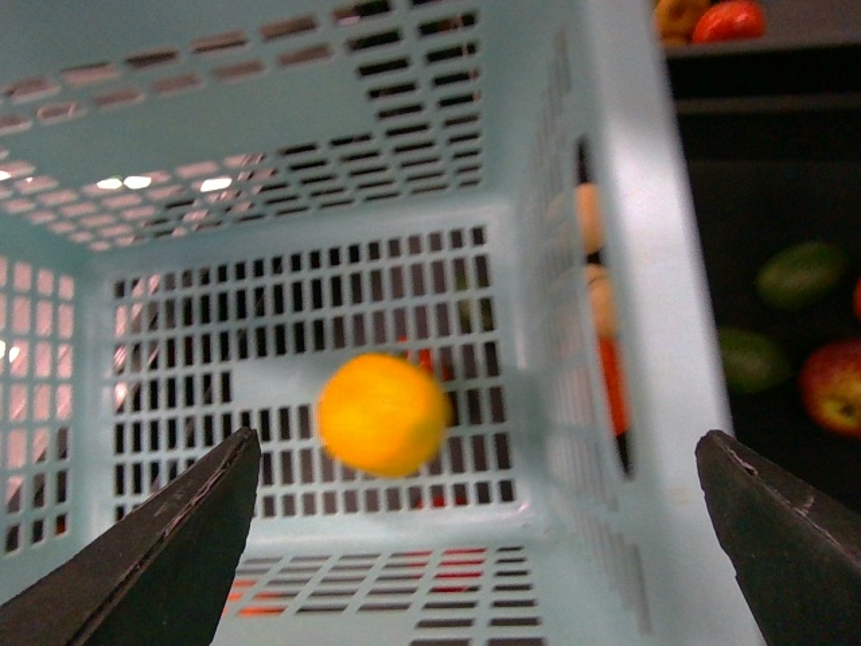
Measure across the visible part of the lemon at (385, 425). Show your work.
True size ≈ 6.8 cm
Endpoints: (382, 353), (388, 477)
Size in the image = √((388 − 382)² + (477 − 353)²) = 124 px
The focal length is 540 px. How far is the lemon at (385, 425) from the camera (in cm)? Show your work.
Distance = focal length × true size / size in the image = 540 × 6.8 / 124 = 29.6 cm
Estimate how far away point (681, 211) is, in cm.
13.8
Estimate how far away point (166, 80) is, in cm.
22.8
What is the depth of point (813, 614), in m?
0.07
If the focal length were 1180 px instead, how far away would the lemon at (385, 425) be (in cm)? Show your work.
Distance = focal length × true size / size in the image = 1180 × 6.8 / 124 = 64.7 cm
